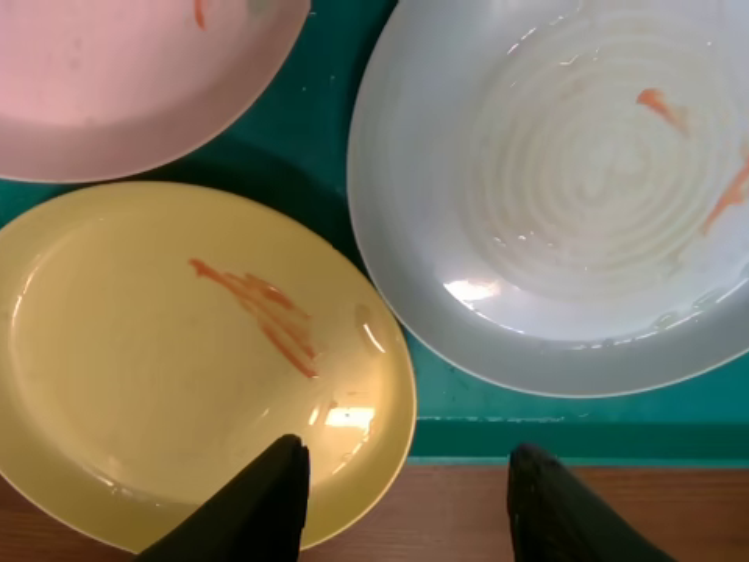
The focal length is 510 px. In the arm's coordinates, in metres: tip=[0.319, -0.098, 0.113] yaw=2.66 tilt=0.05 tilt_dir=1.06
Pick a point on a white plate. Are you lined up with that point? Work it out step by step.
White plate: pixel (595, 188)
Going straight down, the gripper lands at: (409, 230)
Offset right in the image ~ 0.068 m
Offset up in the image ~ 0.016 m
Image right, in the arm's axes = (cos(yaw), sin(yaw)) = (cos(2.66), sin(2.66)) = (-0.886, 0.463)
Image up, in the arm's axes = (-sin(yaw), cos(yaw)) = (-0.463, -0.886)
Move = offset right * image right + offset up * image up = 0.068 * (-0.886, 0.463) + 0.016 * (-0.463, -0.886) = (-0.068, 0.017) m
New position = tip + move = (0.319, -0.098) + (-0.068, 0.017) = (0.251, -0.081) m
Distance to move = sqrt((-0.068)**2 + 0.017**2) = 0.070 m
Lined up (within 0.02 m)? 0.070 >= 0.02, so no
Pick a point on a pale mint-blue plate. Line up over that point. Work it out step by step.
Pale mint-blue plate: pixel (626, 186)
Going straight down, the gripper lands at: (409, 230)
Offset right in the image ~ 0.079 m
Offset up in the image ~ 0.018 m
Image right, in the arm's axes = (cos(yaw), sin(yaw)) = (cos(2.66), sin(2.66)) = (-0.886, 0.463)
Image up, in the arm's axes = (-sin(yaw), cos(yaw)) = (-0.463, -0.886)
Move = offset right * image right + offset up * image up = 0.079 * (-0.886, 0.463) + 0.018 * (-0.463, -0.886) = (-0.078, 0.021) m
New position = tip + move = (0.319, -0.098) + (-0.078, 0.021) = (0.241, -0.077) m
Distance to move = sqrt((-0.078)**2 + 0.021**2) = 0.081 m
Lined up already (within 0.02 m)? 0.081 >= 0.02, so no
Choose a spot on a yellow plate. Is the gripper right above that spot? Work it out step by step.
Yellow plate: pixel (175, 359)
Going straight down, the gripper lands at: (409, 230)
Offset right in the image ~ -0.102 m
Offset up in the image ~ -0.062 m
Image right, in the arm's axes = (cos(yaw), sin(yaw)) = (cos(2.66), sin(2.66)) = (-0.886, 0.463)
Image up, in the arm's axes = (-sin(yaw), cos(yaw)) = (-0.463, -0.886)
Move = offset right * image right + offset up * image up = -0.102 * (-0.886, 0.463) + (-0.062) * (-0.463, -0.886) = (0.119, 0.008) m
New position = tip + move = (0.319, -0.098) + (0.119, 0.008) = (0.438, -0.090) m
Distance to move = sqrt(0.119**2 + 0.008**2) = 0.119 m
Lined up (within 0.02 m)? 0.119 >= 0.02, so no
